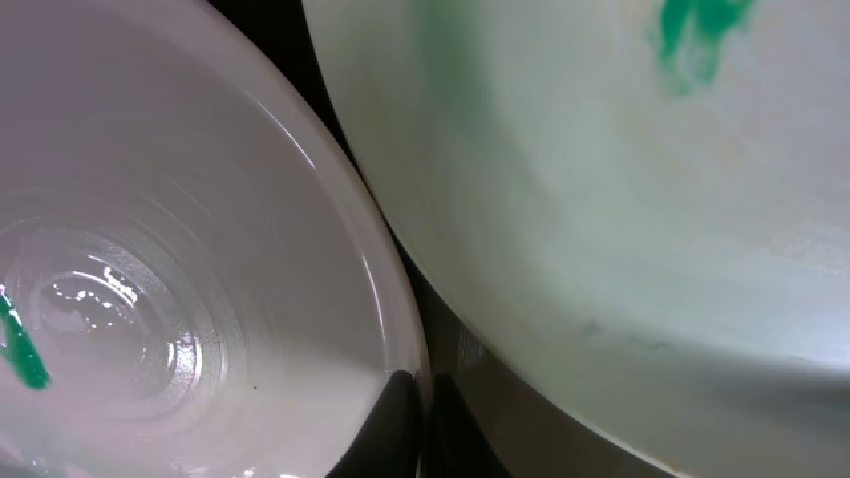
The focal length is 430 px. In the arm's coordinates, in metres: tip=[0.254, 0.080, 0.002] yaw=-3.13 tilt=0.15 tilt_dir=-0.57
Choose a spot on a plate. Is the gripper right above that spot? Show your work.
Plate: pixel (202, 272)
Where the gripper would land: (426, 367)
Gap right in the image ≈ -0.054 m
Gap up in the image ≈ 0.023 m
Image right, in the arm's axes = (cos(yaw), sin(yaw)) = (cos(-3.13), sin(-3.13)) = (-1.000, -0.012)
Image up, in the arm's axes = (-sin(yaw), cos(yaw)) = (0.012, -1.000)
Move = gap right × image right + gap up × image up = -0.054 × (-1.000, -0.012) + 0.023 × (0.012, -1.000) = (0.054, -0.022) m
Target = tip + move = (0.254, 0.080) + (0.054, -0.022) = (0.308, 0.058) m
Length of the move = √(0.054² + (-0.022)²) = 0.058 m
Lined up (within 0.02 m)? 0.058 ≥ 0.02, so no
